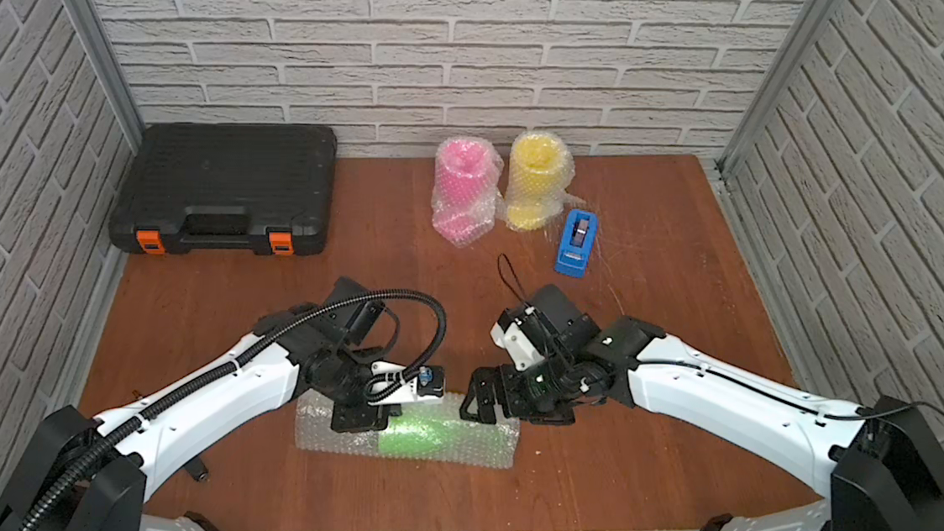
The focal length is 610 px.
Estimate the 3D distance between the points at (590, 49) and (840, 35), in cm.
37.9
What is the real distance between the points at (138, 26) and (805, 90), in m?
1.147
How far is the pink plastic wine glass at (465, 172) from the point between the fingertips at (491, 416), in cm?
37.6
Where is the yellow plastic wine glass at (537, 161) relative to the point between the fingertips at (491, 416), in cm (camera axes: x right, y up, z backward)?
11.2, 36.7, -23.4
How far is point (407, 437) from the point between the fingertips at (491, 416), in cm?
11.7
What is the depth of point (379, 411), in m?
0.719
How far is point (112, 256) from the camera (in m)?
1.127
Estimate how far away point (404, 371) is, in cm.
70.6
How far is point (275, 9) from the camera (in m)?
1.012
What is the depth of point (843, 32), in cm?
95.4
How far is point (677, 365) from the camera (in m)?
0.560
